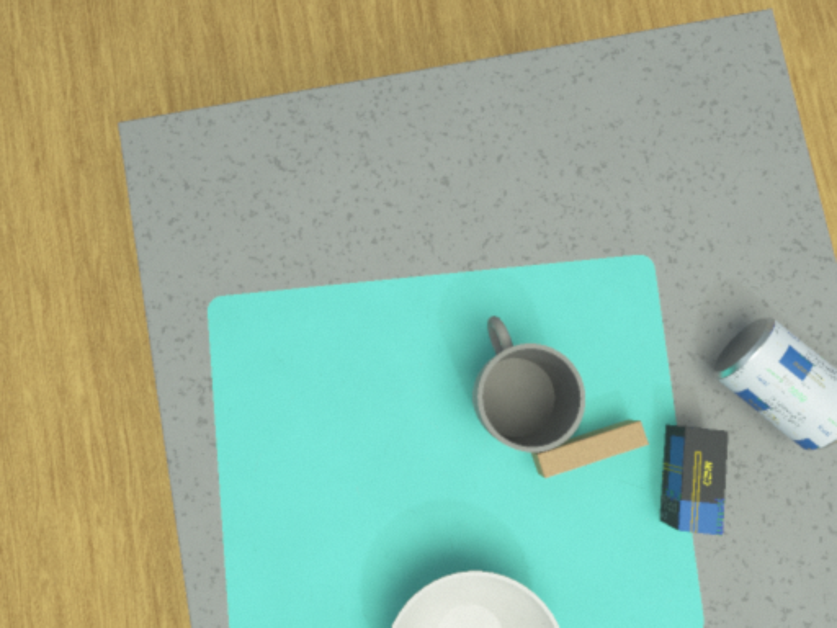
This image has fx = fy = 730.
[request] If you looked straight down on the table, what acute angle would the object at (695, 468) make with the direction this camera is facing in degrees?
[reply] 2°
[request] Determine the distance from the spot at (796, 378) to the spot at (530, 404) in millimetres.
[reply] 234 millimeters
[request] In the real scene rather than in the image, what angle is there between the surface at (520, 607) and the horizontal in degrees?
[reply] 57°
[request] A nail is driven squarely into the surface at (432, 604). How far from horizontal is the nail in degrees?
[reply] 35°
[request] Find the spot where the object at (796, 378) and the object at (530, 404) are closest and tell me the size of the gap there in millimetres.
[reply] 140 millimeters
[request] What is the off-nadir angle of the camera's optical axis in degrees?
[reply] 6°
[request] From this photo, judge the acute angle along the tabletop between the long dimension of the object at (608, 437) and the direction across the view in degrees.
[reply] 18°
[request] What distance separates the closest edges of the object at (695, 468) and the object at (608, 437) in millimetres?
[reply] 27 millimeters
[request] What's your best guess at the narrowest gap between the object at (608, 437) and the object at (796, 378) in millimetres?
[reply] 84 millimeters
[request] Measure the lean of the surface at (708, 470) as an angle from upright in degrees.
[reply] 90°
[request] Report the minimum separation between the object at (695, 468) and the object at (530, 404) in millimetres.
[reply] 102 millimeters
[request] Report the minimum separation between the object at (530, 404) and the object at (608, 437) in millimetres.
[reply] 9 millimeters
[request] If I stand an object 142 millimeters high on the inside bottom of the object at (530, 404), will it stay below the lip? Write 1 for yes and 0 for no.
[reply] 0
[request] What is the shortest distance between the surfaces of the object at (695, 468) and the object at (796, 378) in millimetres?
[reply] 36 millimeters
